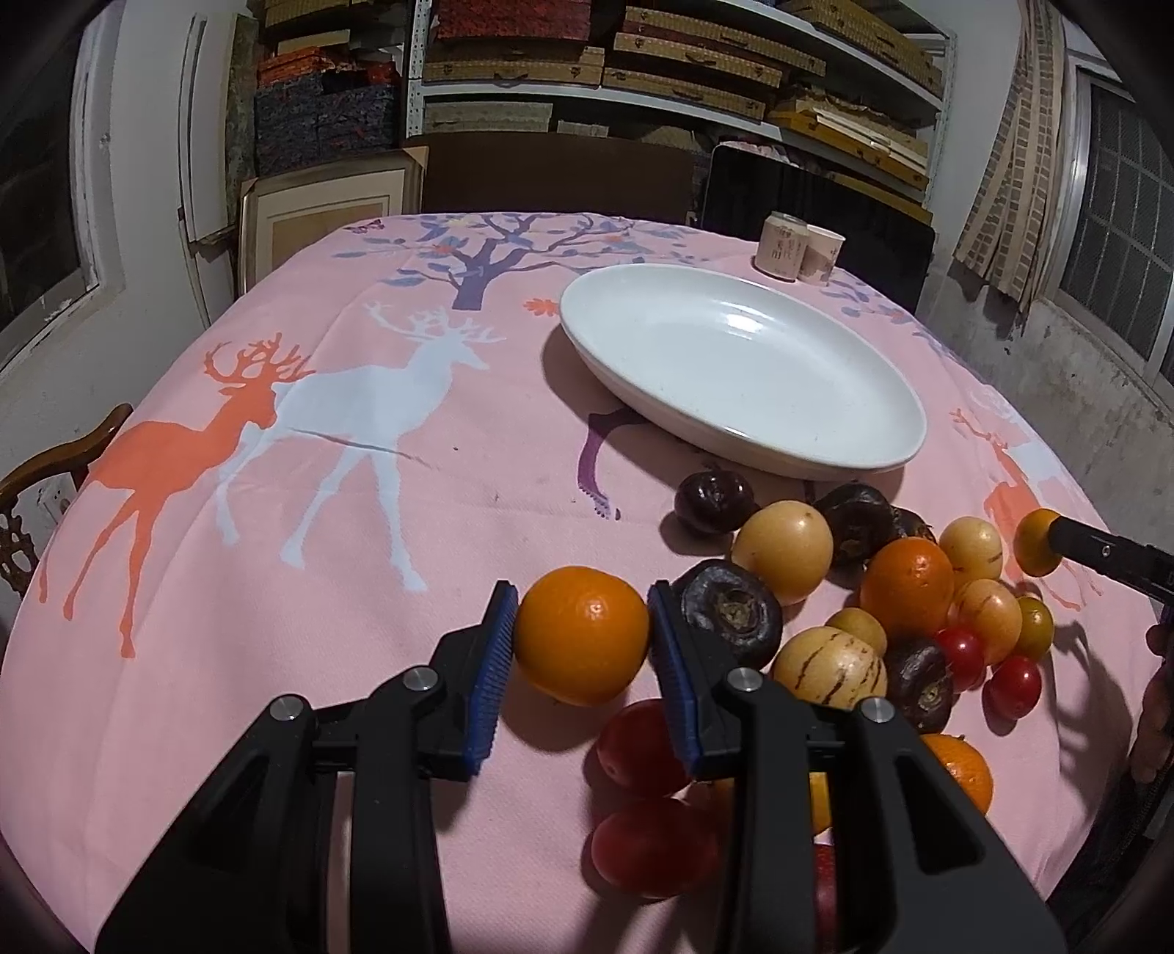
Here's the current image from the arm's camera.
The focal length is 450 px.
Question: Sweeping the gripper from the image's left edge toward its right edge, which object does it meet first, the orange near (580, 630) or the paper cup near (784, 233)? Answer in JSON.
Answer: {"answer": "the orange"}

Question: After a 180-degree roll of the camera about its lens axis, is the orange near (580, 630) pictured to the left or right of the paper cup? Answer in JSON.
Answer: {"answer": "right"}

Question: For an observer way out past the paper cup and the cherry tomato near (658, 846), facing the camera, which would be the foreground object, the cherry tomato near (658, 846) or the paper cup? Answer in JSON.
Answer: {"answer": "the paper cup"}

